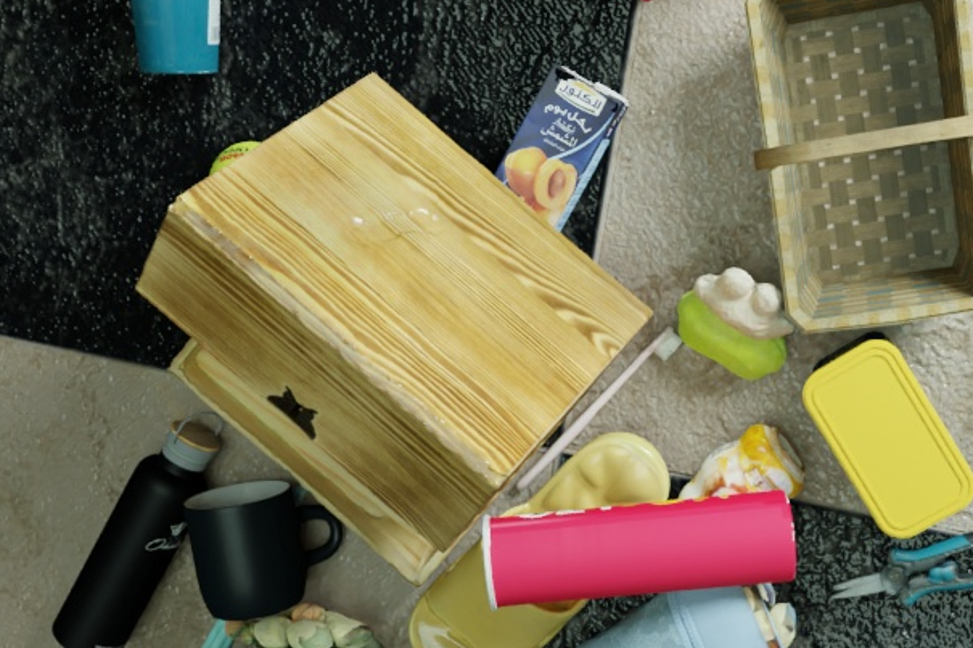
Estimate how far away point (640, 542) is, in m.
1.040
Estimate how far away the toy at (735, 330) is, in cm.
109.4
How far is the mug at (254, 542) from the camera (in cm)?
118.9
